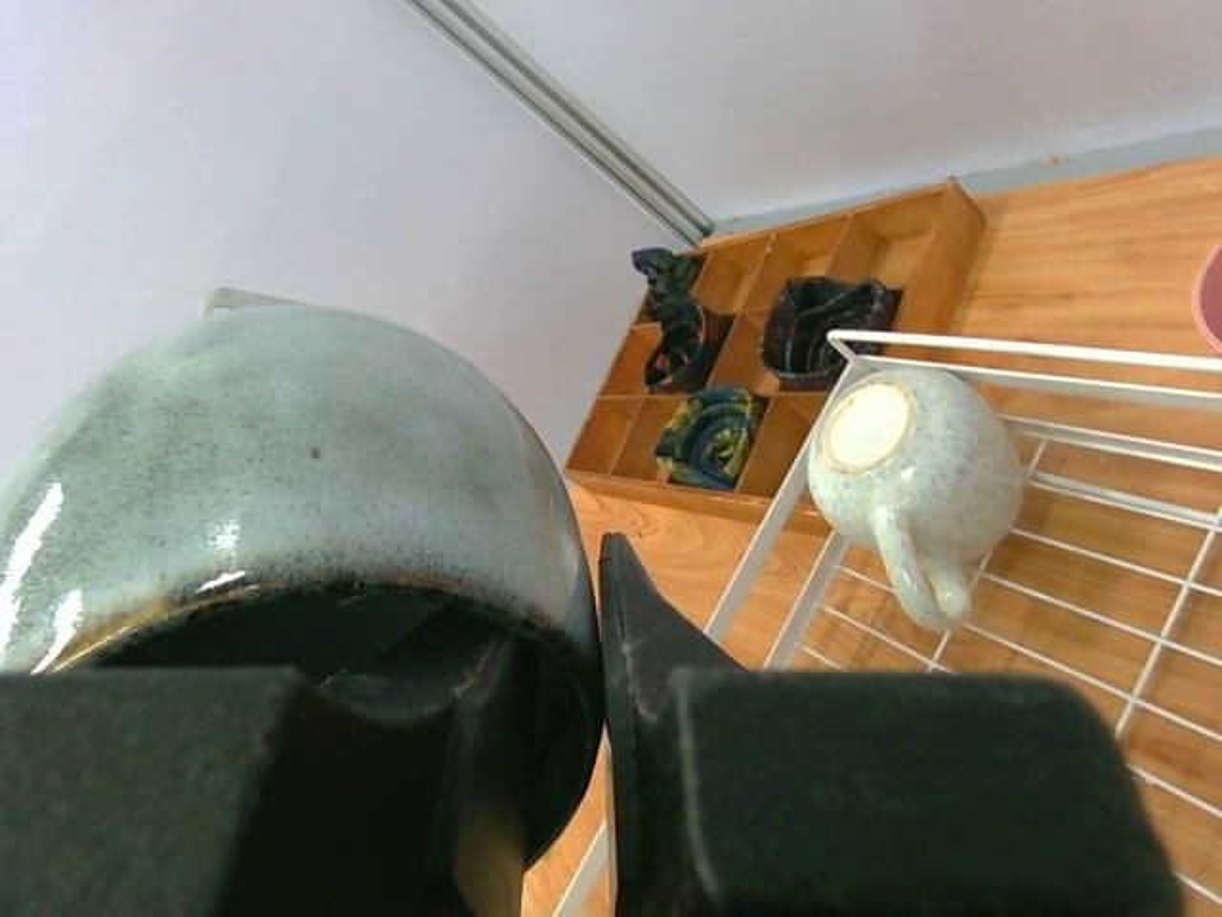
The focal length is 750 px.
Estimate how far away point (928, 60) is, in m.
0.514
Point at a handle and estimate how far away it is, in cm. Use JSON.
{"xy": [936, 597], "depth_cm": 35.2}
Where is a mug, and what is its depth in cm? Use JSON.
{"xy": [913, 472], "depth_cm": 33.8}
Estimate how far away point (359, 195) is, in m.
0.719
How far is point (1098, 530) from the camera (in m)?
0.385
